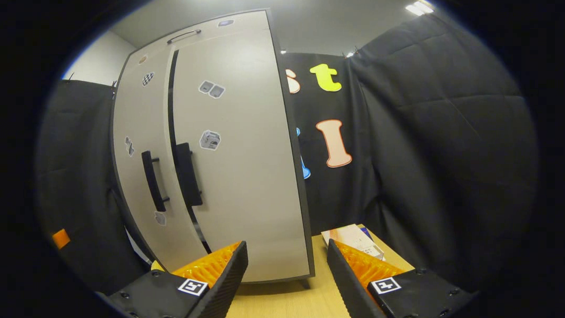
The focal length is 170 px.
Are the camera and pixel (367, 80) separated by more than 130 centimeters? No
